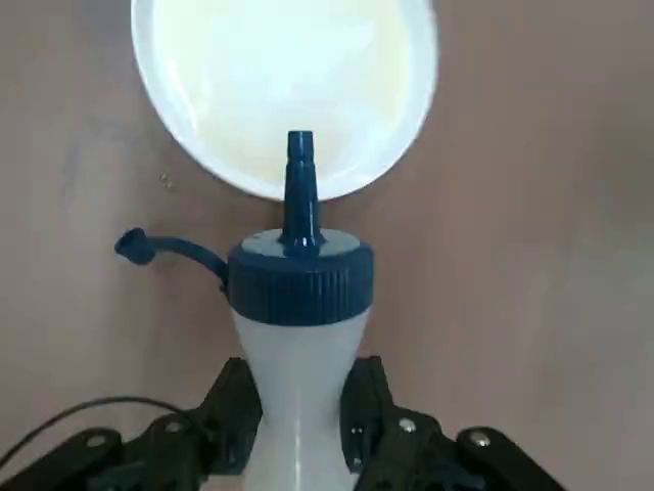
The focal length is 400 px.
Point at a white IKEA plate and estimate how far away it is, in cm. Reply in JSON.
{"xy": [239, 72], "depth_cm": 24.2}
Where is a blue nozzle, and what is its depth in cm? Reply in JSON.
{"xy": [302, 237], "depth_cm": 11.7}
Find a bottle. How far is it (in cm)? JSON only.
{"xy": [296, 280], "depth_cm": 10.4}
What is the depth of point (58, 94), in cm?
21.6
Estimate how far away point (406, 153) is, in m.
0.29
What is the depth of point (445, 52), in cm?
28.8
